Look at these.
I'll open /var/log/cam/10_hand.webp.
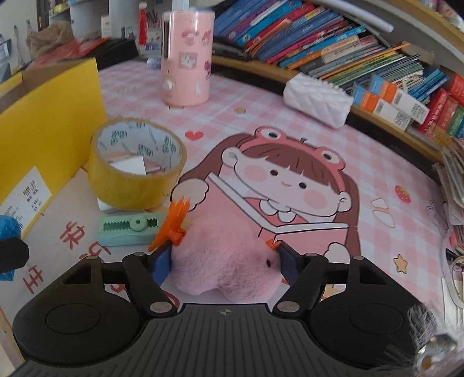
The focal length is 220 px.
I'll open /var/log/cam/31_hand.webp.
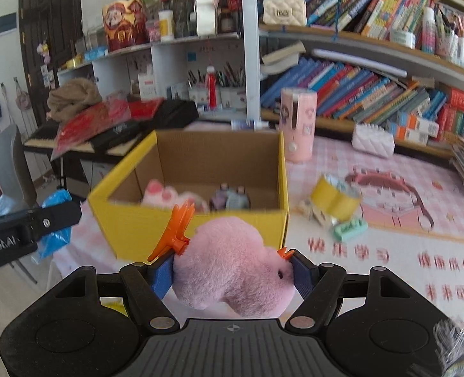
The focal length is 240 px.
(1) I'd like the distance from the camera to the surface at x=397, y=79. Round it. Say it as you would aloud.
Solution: Fifty-four centimetres
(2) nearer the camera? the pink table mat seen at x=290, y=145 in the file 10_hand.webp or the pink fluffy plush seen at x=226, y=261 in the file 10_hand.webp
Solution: The pink fluffy plush
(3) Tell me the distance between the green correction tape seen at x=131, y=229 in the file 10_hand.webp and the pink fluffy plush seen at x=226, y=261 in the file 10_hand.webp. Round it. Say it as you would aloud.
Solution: Nine centimetres
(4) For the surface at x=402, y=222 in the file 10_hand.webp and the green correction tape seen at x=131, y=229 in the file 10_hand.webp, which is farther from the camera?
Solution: The surface at x=402, y=222 in the file 10_hand.webp
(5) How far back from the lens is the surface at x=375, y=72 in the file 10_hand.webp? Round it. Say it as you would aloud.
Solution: Thirty-two centimetres
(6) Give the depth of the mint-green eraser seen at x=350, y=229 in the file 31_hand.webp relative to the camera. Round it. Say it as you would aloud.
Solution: Thirty-three centimetres
